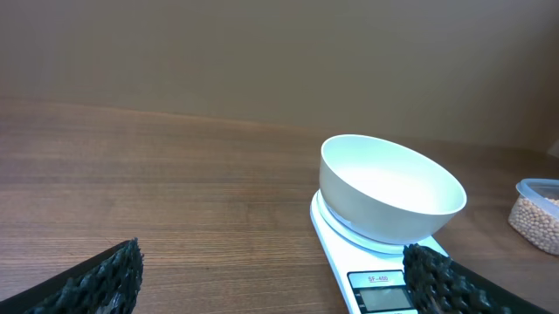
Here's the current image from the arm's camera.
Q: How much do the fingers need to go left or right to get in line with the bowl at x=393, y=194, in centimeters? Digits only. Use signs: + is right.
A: +15.7
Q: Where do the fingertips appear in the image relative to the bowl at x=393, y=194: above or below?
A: below
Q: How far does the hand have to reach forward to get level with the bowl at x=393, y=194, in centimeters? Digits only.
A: 25.9
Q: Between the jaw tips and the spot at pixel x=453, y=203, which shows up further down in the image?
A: the jaw tips
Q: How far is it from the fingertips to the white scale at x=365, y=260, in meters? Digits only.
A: 0.240
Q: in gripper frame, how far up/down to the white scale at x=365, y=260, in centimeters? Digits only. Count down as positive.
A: +16.0
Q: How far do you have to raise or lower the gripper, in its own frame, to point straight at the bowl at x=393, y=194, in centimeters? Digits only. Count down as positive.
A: +14.7
